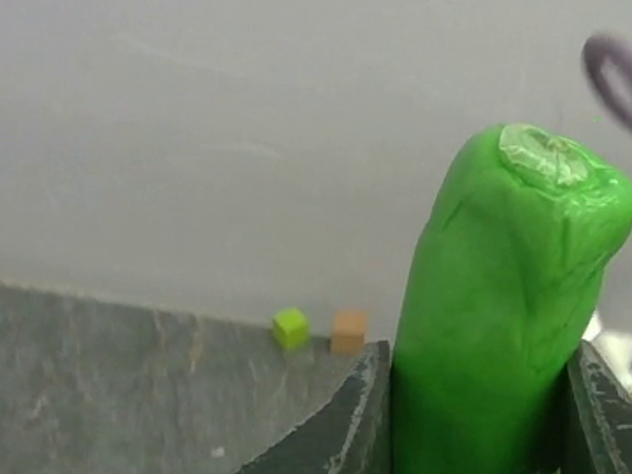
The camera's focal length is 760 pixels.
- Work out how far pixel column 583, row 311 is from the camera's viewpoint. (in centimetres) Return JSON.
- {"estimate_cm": 11.4}
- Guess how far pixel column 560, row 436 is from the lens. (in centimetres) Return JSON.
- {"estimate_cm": 9.8}
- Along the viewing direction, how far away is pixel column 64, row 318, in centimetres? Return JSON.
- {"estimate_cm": 74.6}
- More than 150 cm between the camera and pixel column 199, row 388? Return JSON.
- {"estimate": false}
